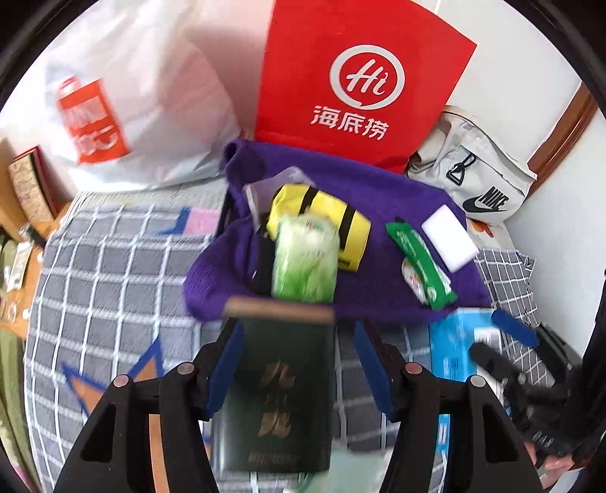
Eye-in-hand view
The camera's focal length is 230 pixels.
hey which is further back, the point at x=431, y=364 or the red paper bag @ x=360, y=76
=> The point at x=431, y=364.
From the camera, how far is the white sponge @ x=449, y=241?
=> 26.3cm.
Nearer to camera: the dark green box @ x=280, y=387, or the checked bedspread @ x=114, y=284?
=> The dark green box.
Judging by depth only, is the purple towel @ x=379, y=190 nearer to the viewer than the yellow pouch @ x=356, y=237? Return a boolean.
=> False
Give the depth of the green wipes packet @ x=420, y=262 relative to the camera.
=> 26.0cm.
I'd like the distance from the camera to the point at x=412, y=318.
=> 20.5cm.
